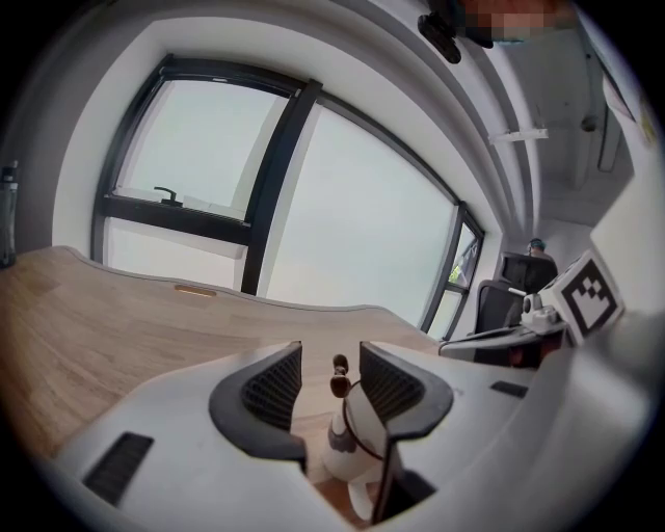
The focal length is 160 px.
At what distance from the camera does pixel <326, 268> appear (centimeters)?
93.1 cm.
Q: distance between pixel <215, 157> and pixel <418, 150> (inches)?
Best guess: 50.1 in.
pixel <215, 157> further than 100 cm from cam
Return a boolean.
False
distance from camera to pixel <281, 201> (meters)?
It's 0.743 m away.
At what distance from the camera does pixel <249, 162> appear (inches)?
Estimated at 25.0 in.
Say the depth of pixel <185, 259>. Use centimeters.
Depth: 59.9 cm.
